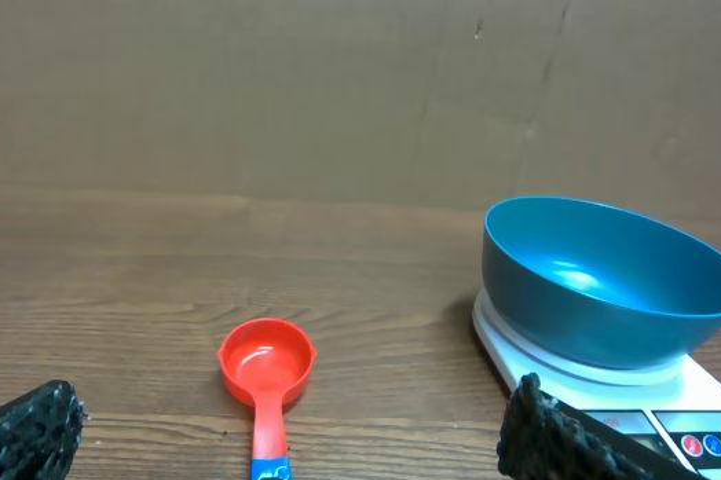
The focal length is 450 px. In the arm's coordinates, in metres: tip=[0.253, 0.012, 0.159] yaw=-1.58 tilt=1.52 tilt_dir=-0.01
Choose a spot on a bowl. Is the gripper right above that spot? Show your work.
Bowl: at (607, 282)
Going straight down, the gripper lands: below the image
Gap right in the image ≈ 0.276 m
Gap up in the image ≈ 0.257 m
Image right, in the arm's axes = (cos(yaw), sin(yaw)) = (cos(-1.58), sin(-1.58)) = (-0.009, -1.000)
Image up, in the arm's axes = (-sin(yaw), cos(yaw)) = (1.000, -0.009)
Move = gap right × image right + gap up × image up = 0.276 × (-0.009, -1.000) + 0.257 × (1.000, -0.009) = (0.255, -0.278) m
Target = tip + move = (0.253, 0.012) + (0.255, -0.278) = (0.508, -0.266) m
Length of the move = √(0.255² + (-0.278)²) = 0.377 m
Lined up (within 0.02 m)? 0.377 ≥ 0.02, so no
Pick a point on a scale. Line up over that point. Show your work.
Scale: at (669, 420)
Going straight down, the gripper lands: below the image
Gap right in the image ≈ 0.253 m
Gap up in the image ≈ 0.133 m
Image right, in the arm's axes = (cos(yaw), sin(yaw)) = (cos(-1.58), sin(-1.58)) = (-0.009, -1.000)
Image up, in the arm's axes = (-sin(yaw), cos(yaw)) = (1.000, -0.009)
Move = gap right × image right + gap up × image up = 0.253 × (-0.009, -1.000) + 0.133 × (1.000, -0.009) = (0.131, -0.254) m
Target = tip + move = (0.253, 0.012) + (0.131, -0.254) = (0.384, -0.242) m
Length of the move = √(0.131² + (-0.254)²) = 0.286 m
Lined up already (within 0.02 m)? 0.286 ≥ 0.02, so no
